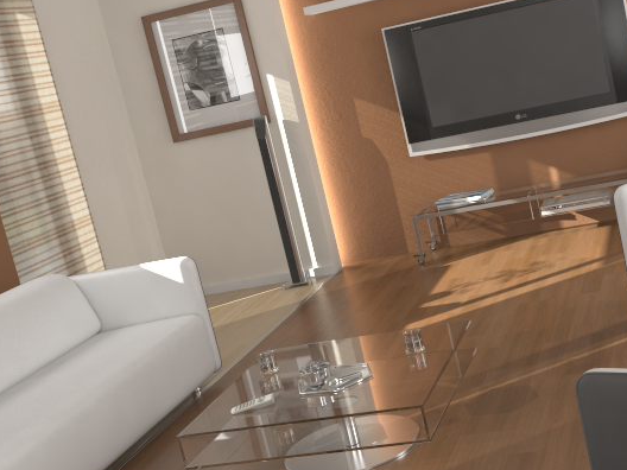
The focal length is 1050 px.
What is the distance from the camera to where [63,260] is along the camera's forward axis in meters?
6.50

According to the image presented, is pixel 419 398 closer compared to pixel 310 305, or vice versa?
pixel 419 398

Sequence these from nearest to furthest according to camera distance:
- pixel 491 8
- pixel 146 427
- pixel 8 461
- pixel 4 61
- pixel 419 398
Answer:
pixel 419 398
pixel 8 461
pixel 146 427
pixel 4 61
pixel 491 8

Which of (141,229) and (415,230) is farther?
(141,229)

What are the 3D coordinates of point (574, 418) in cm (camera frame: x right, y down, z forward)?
(95, 67, 377)

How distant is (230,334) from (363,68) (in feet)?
6.88

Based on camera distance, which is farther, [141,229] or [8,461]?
[141,229]

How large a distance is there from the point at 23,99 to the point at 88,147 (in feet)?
2.28

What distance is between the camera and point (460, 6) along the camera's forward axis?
686cm

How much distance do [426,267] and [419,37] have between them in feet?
4.99

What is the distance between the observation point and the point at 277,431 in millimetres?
3889

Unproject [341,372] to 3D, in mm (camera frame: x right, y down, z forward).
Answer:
(107, 517, 3988)

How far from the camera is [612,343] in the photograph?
4.45m

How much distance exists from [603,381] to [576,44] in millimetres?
4689

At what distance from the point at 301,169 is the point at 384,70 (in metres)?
0.88

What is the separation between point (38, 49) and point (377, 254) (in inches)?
103

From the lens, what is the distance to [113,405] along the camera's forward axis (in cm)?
440

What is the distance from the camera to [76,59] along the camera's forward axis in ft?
23.0

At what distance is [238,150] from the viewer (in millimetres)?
7322

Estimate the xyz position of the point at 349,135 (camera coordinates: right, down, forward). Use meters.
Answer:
(0.25, -0.69, 7.31)

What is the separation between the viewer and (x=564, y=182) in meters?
6.69

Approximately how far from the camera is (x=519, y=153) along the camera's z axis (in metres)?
6.96

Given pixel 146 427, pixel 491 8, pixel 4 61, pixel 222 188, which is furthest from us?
pixel 222 188
